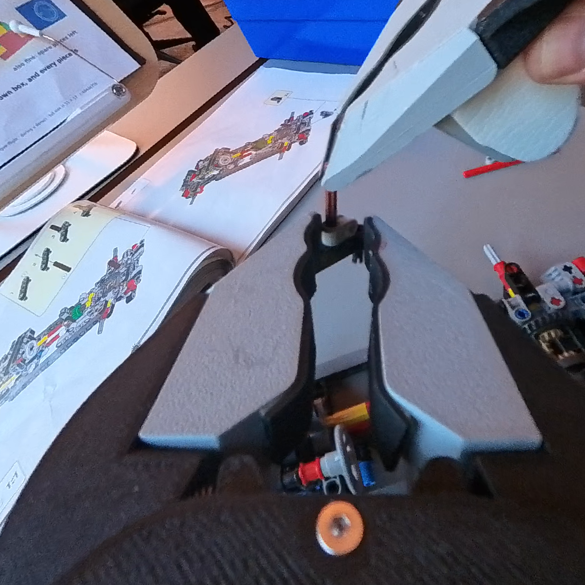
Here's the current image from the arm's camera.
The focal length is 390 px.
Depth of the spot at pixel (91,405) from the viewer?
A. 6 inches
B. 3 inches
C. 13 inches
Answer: B
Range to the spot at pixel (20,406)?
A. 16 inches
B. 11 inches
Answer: B
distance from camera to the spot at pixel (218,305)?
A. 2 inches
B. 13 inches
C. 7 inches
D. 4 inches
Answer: D
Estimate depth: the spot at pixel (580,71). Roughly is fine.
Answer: 4 inches
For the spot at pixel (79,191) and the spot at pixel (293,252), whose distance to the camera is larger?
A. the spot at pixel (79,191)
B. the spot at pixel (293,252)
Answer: A
